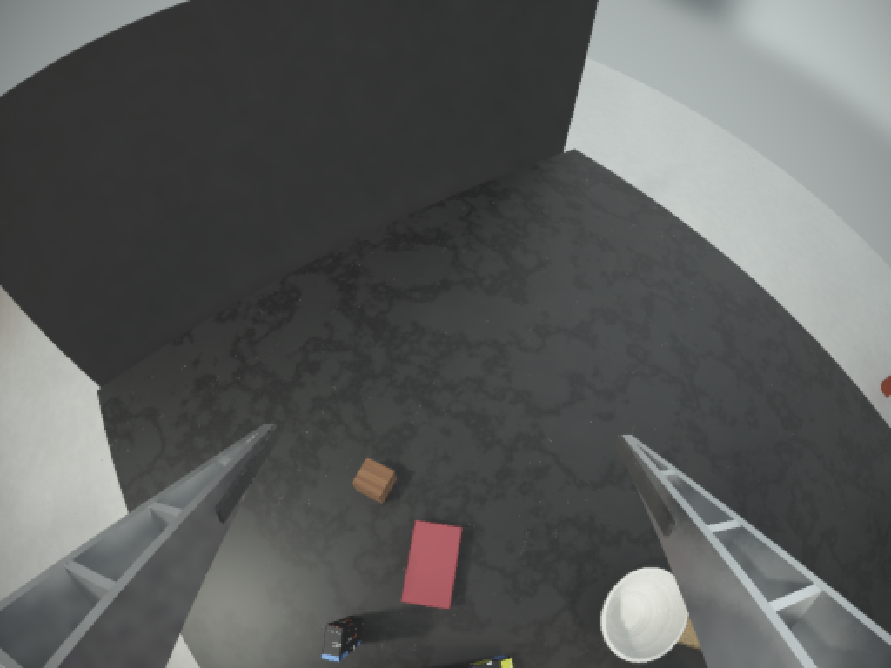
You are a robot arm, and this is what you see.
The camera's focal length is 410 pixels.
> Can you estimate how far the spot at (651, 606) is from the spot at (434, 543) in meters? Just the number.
0.262
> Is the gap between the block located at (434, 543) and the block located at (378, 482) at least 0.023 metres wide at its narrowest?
Yes
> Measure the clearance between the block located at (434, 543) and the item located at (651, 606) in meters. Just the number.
0.153
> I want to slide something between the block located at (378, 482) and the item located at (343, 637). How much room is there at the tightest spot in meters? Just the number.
0.133
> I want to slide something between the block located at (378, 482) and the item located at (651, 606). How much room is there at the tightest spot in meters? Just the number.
0.259
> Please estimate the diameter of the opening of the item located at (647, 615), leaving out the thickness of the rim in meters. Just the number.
0.097
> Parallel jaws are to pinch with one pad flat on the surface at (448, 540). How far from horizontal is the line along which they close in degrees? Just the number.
90
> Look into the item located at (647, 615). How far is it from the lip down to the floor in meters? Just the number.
0.052
